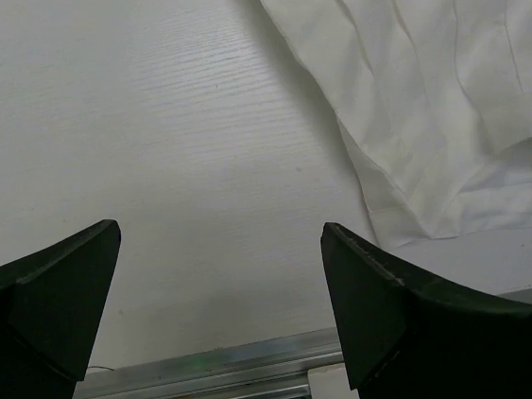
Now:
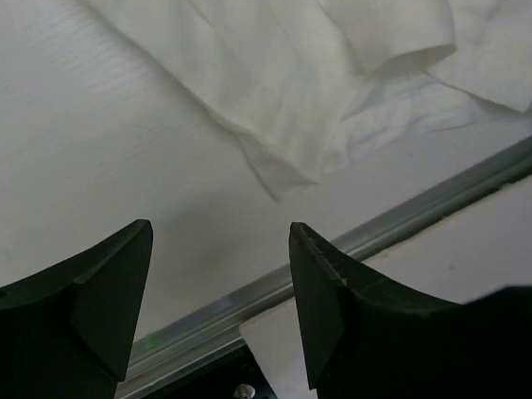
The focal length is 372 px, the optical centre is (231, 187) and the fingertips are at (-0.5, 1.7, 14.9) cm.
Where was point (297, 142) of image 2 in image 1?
[419, 194]
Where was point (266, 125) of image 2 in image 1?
[396, 169]
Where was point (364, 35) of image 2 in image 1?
[504, 115]
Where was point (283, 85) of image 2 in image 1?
[416, 143]
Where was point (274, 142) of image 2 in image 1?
[401, 186]
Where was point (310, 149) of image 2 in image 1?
[430, 205]
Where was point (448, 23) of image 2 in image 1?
out of view
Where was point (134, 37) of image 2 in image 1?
[309, 65]
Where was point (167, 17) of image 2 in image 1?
[341, 57]
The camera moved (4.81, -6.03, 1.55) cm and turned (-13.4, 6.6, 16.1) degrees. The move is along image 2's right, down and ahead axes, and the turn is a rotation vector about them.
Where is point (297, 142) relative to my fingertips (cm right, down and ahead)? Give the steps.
Match in image 1: (419, 194)
Lens distortion: small
Corrected for the turn = (419, 194) rotated by (13.4, -6.6, -16.1) degrees = (357, 62)
Shift in y = 62 - 142 = -80 px
Pixels from centre = 62 - 187 = -125 px
Depth = (focal length × move down - pixels from centre × move ahead) / shift = (372 × (-6.03) - (-125) × 1.55) / (-80) = (-2243.16 - (-193.75)) / (-80) = -2049.41 / (-80) = 25.6 cm
Right of the camera = (x - centre x) × depth / focal length = (297 - 231) × 25.6 / 372 = 4.5 cm
Down from the camera = (y - centre y) × depth / focal length = (142 - 187) × 25.6 / 372 = -3.1 cm
From the fingertips = (right, down, depth) - fingertips = (4.5, -3.1, 25.6) - (-0.5, 1.7, 14.9) = (5.0, -4.8, 10.7) cm
Would closing now pinch that exact spot? no
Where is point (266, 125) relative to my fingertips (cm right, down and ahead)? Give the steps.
Match in image 1: (396, 169)
Lens distortion: small
Corrected for the turn = (396, 169) rotated by (13.4, -6.6, -16.1) degrees = (331, 42)
Shift in y = 42 - 125 = -83 px
Pixels from centre = 42 - 187 = -145 px
Depth = (focal length × move down - pixels from centre × move ahead) / shift = (372 × (-6.03) - (-145) × 1.55) / (-83) = (-2243.16 - (-224.75)) / (-83) = -2018.41 / (-83) = 24.3 cm
Right of the camera = (x - centre x) × depth / focal length = (266 - 231) × 24.3 / 372 = 2.3 cm
Down from the camera = (y - centre y) × depth / focal length = (125 - 187) × 24.3 / 372 = -4.1 cm
From the fingertips = (right, down, depth) - fingertips = (2.3, -4.1, 24.3) - (-0.5, 1.7, 14.9) = (2.8, -5.8, 9.4) cm
Would closing now pinch that exact spot? no
